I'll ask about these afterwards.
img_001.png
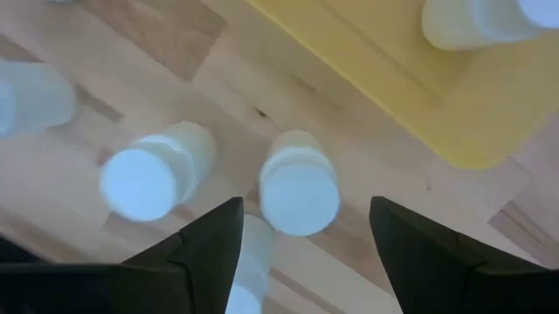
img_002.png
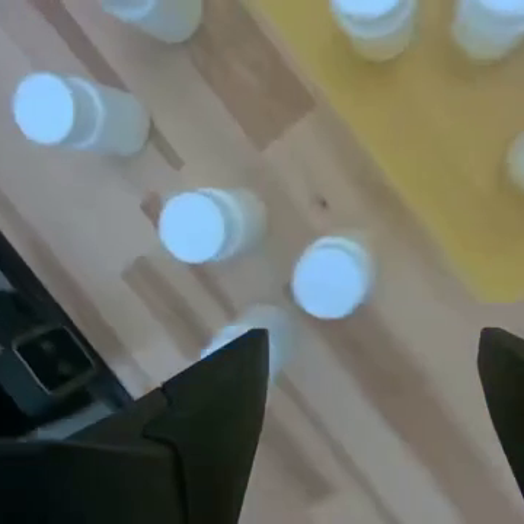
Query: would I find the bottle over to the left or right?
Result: left
